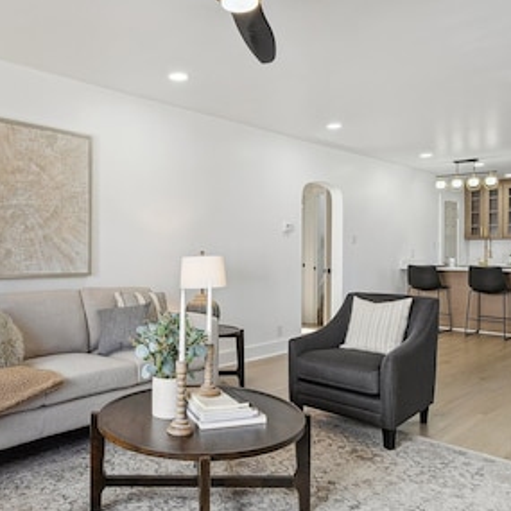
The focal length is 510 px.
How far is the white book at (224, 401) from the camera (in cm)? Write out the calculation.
Edge pixels: (188, 404), (248, 403)
Physical size ≈ 25.6 cm
Size in the image = √((248 − 188)² + (404 − 403)²) = 60 px
Distance = focal length × physical size ÷ size in the image = 510 × 25.6 ÷ 60 = 217.6 cm
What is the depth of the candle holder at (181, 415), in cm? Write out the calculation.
Edge pixels: (184, 358), (171, 436)
Physical size ≈ 31.7 cm
Size in the image = √((184 − 171)² + (436 − 358)²) = 79 px
Distance = focal length × physical size ÷ size in the image = 510 × 31.7 ÷ 79 = 204.6 cm
